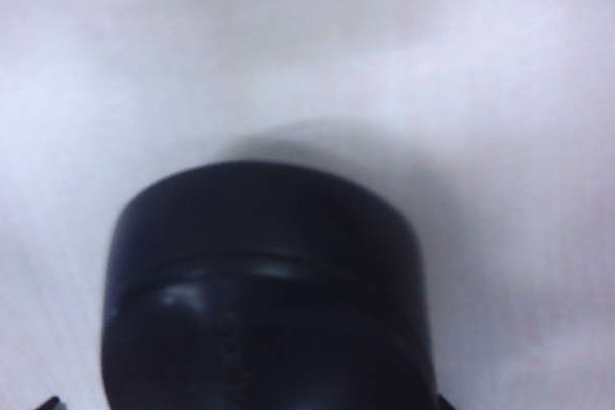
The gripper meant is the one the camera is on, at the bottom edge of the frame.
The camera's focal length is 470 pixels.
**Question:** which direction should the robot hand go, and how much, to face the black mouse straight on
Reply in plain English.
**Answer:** The in-plane displacement between the gripper axis and the black mouse amounts to 0.5 centimetres right and 2.6 centimetres up.

